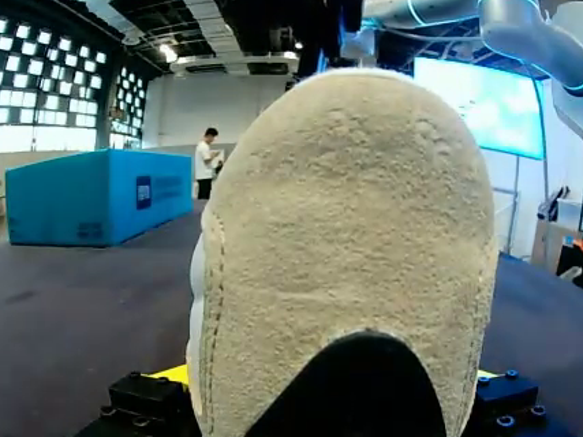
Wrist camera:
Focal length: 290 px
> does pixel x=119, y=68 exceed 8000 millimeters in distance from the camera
no
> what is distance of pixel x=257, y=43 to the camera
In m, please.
The depth is 5.534 meters.
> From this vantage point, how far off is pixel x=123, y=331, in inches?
Depth: 6.4 inches.
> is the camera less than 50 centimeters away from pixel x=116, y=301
yes
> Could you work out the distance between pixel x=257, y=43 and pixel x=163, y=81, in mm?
My estimate is 2455 millimeters.
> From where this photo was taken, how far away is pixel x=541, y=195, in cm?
Somewhere near 223.5 centimeters.
